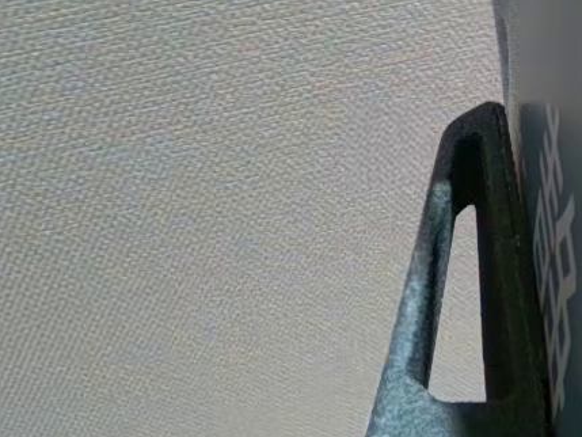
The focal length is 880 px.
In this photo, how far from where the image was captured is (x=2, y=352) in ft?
0.70

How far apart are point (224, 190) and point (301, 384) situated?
0.08 metres

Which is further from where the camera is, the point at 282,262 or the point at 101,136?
the point at 282,262

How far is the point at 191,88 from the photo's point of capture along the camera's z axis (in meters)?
0.18

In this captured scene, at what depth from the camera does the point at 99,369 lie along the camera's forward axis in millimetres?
226

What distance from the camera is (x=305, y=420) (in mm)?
266

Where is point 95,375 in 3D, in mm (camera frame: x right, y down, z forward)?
(-46, 38, 227)

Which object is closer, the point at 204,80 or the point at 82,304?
the point at 204,80

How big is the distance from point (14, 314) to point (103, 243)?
0.084 ft

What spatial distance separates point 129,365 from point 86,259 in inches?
1.50

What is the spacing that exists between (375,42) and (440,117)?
2.9cm

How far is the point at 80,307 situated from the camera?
211 mm

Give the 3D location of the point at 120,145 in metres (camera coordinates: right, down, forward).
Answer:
(-0.034, -0.015, 0.185)

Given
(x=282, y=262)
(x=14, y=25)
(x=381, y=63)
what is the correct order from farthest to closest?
1. (x=282, y=262)
2. (x=381, y=63)
3. (x=14, y=25)

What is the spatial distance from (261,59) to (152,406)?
4.15 inches

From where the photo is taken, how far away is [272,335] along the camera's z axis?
0.24 meters

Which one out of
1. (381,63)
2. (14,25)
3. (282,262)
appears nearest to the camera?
(14,25)

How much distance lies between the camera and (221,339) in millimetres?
232

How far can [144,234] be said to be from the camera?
7.95 inches

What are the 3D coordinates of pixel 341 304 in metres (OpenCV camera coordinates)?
(0.014, 0.023, 0.236)

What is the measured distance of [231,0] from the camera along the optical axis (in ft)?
0.56
